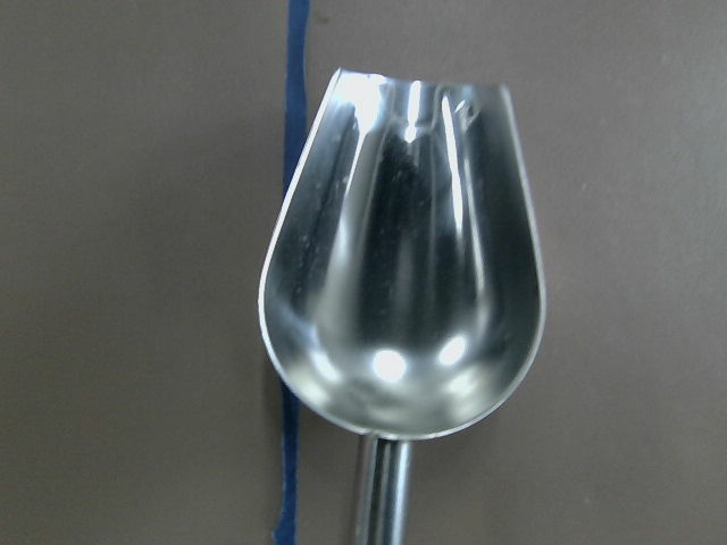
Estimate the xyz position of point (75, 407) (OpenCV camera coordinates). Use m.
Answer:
(-0.121, 0.057, 0.220)

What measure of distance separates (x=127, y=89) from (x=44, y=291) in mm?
96

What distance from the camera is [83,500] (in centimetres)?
21.5

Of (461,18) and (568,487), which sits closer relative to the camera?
(568,487)

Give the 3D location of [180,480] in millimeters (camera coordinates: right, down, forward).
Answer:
(-76, 86, 216)

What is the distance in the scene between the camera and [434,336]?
20.9 cm

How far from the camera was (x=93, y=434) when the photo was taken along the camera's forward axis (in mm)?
218

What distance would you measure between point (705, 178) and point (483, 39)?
115mm

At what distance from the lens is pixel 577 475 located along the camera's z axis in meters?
0.213

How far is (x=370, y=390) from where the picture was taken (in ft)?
0.679

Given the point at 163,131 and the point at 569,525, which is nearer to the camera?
the point at 569,525

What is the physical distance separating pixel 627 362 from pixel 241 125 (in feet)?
0.639

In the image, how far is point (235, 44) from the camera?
239mm

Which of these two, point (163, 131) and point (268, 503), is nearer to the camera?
point (268, 503)

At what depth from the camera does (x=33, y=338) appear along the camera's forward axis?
0.223 metres

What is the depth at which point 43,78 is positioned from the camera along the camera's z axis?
0.777 ft

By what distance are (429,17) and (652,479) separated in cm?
22.0

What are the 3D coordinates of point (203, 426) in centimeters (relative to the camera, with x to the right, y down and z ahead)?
(-6.7, 6.5, 21.8)

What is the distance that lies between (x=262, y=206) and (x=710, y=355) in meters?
0.200

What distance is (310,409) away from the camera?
217 mm
